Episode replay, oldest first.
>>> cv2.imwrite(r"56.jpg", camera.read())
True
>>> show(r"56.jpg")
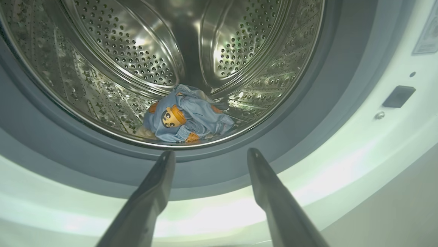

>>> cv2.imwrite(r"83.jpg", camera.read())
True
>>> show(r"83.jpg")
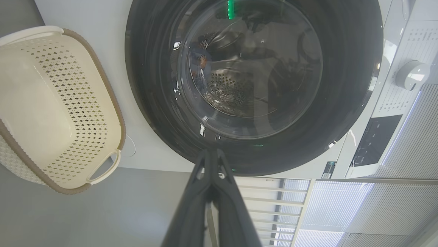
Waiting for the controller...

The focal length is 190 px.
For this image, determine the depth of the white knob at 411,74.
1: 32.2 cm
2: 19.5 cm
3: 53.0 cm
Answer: 1
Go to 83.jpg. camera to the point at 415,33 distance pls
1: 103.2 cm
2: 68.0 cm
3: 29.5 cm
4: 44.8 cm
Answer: 3
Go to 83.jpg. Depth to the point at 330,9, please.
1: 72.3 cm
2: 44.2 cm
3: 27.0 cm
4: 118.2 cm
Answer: 3
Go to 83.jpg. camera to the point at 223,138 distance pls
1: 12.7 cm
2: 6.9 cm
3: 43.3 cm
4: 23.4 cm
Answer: 3
